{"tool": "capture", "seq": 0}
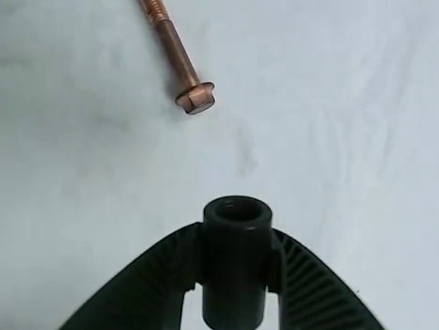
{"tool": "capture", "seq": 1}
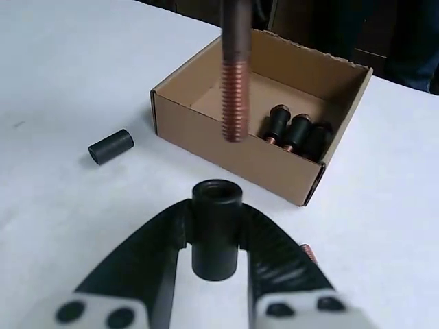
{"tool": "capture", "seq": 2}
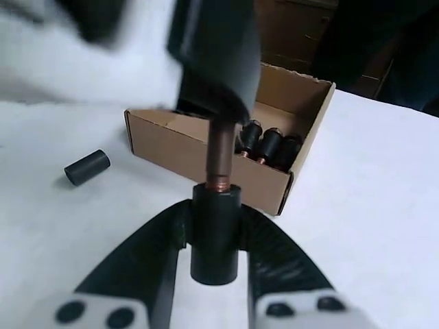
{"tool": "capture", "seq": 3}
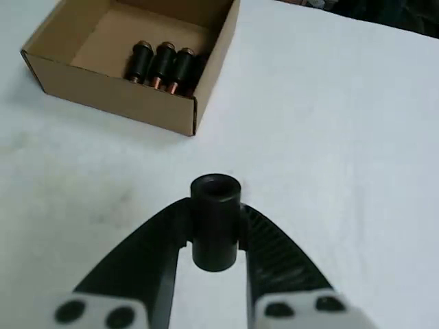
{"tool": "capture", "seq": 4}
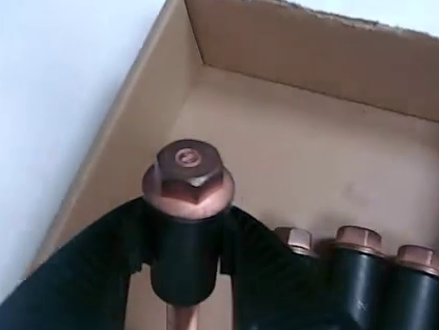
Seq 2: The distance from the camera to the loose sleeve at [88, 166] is 26.9 centimeters.
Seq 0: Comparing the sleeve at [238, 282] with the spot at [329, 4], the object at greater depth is the spot at [329, 4].
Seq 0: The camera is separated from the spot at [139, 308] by 9.5 centimeters.
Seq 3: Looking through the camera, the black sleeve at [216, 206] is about 12.3 centimeters away.
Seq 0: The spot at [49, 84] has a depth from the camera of 20.7 centimeters.
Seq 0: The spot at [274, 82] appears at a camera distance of 21.6 centimeters.
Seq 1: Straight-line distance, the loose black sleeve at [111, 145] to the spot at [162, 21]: 25.8 centimeters.
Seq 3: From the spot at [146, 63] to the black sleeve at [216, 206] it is 26.8 centimeters.
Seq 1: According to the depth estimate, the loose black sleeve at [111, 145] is 26.4 centimeters from the camera.
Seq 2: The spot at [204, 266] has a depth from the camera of 12.8 centimeters.
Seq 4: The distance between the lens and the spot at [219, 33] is 20.6 centimeters.
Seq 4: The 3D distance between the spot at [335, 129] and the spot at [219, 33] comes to 6.8 centimeters.
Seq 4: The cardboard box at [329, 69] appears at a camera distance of 20.2 centimeters.
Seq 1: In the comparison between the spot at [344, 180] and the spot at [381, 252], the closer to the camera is the spot at [381, 252].
